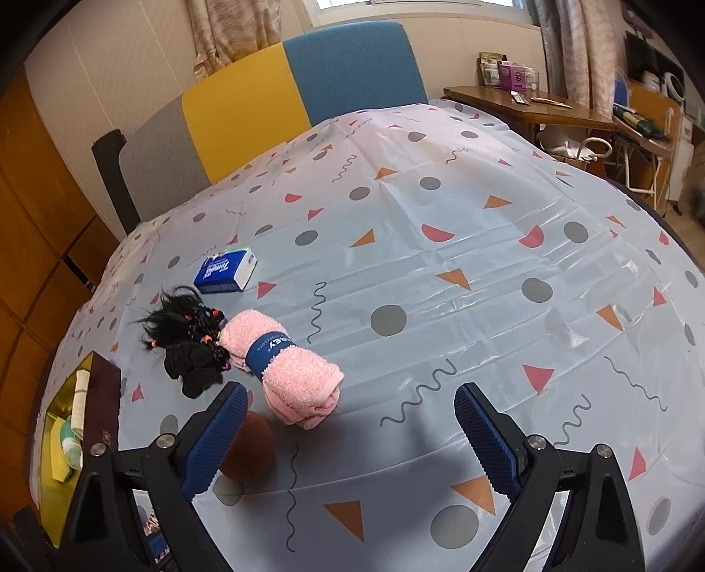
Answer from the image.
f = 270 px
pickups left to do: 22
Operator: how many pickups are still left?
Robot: 22 pickups
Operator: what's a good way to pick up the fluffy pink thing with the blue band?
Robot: grip gently around the middle
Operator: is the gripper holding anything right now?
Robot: no, its jaws are open and empty
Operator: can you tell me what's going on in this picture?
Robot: an open black gripper with blue pads is over a bed covered with a patterned plastic sheet, with a rolled pink towel, a blue and white packet, a black hairy item and a box of things on it.
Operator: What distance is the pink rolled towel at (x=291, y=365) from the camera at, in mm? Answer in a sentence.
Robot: Its depth is about 182 mm.
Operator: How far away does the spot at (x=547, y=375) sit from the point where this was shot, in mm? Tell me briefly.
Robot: Around 157 mm.
